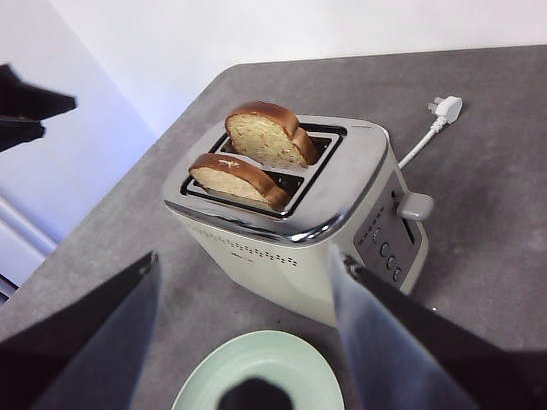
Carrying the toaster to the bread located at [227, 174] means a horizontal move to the left in the frame.
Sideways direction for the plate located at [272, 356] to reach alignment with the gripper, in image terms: left.
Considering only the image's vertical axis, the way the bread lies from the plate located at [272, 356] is up.
